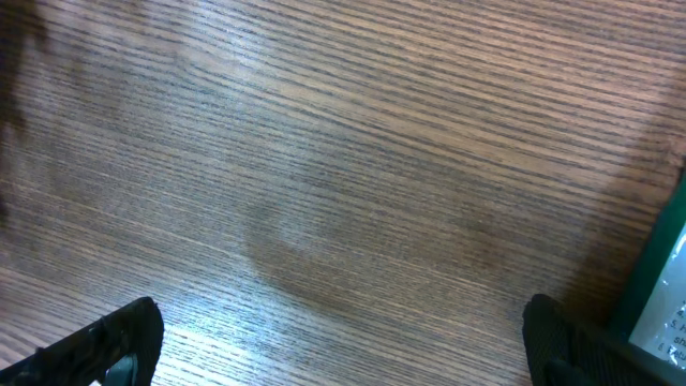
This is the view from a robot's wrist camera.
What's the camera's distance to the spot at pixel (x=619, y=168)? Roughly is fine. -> It's roughly 107 mm from the lens.
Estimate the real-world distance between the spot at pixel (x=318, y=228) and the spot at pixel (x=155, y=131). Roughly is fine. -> Estimated: 72 mm.
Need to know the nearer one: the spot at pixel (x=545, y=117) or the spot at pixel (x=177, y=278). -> The closer one is the spot at pixel (x=545, y=117).
